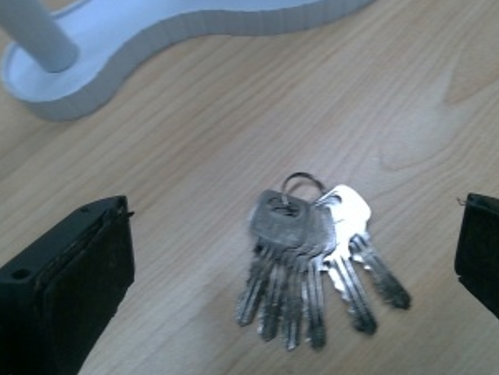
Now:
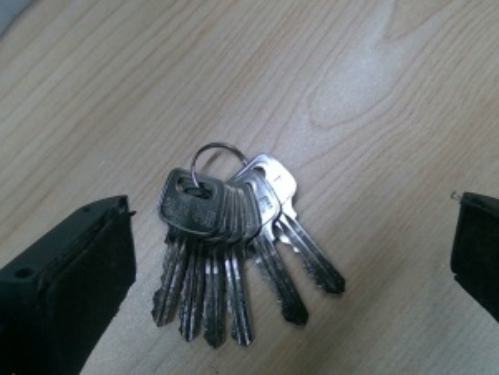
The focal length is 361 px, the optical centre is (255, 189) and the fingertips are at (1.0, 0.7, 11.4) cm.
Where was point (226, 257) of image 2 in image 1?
[306, 268]
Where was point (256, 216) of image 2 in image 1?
[333, 235]
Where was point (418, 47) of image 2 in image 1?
[473, 110]
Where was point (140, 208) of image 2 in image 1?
[229, 222]
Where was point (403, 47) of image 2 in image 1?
[460, 109]
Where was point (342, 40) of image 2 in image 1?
[408, 101]
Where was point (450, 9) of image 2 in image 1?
out of view
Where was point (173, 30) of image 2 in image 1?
[267, 83]
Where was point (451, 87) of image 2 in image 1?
out of view
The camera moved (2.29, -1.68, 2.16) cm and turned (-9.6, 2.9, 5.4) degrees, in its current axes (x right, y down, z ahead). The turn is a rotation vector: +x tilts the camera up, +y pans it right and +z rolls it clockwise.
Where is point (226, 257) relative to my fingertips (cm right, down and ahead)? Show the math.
Match in image 1: (306, 268)
Lens distortion: small
Corrected for the turn = (306, 268) rotated by (9.6, -2.9, -5.4) degrees = (291, 202)
Disparity in x = 291 − 226 = 65 px
Pixels from centre = 291 − 255 = 36 px
Depth = (focal length × move right − pixels from centre × move ahead) / disparity = (361 × 2.29 − 36 × 2.16) / 65 = (826.69 − 77.76) / 65 = 748.93 / 65 = 11.5 cm
Right of the camera = (x − centre x) × depth / focal length = (226 − 255) × 11.5 / 361 = -0.9 cm
Down from the camera = (y − centre y) × depth / focal length = (257 − 189) × 11.5 / 361 = 2.2 cm
From the fingertips = (right, down, depth) − fingertips = (-0.9, 2.2, 11.5) − (1.0, 0.7, 11.4) = (-1.9, 1.5, 0.1) cm
If I closed now, would that point be between the fingertips? maybe
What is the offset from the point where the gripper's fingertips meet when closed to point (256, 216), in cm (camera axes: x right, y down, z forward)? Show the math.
Match in image 1: (333, 235)
Lens distortion: small
Corrected for the turn = (333, 235) rotated by (9.6, -2.9, -5.4) degrees = (315, 168)
Disparity in x = 315 − 256 = 59 px
Pixels from centre = 315 − 255 = 60 px
Depth = (focal length × move right − pixels from centre × move ahead) / disparity = (361 × 2.29 − 60 × 2.16) / 59 = (826.69 − 129.6) / 59 = 697.09 / 59 = 11.8 cm
Right of the camera = (x − centre x) × depth / focal length = (256 − 255) × 11.8 / 361 = 0.0 cm
Down from the camera = (y − centre y) × depth / focal length = (216 − 189) × 11.8 / 361 = 0.9 cm
From the fingertips = (right, down, depth) − fingertips = (0.0, 0.9, 11.8) − (1.0, 0.7, 11.4) = (-1.0, 0.2, 0.4) cm
If I closed now, would that point be between the fingertips? yes
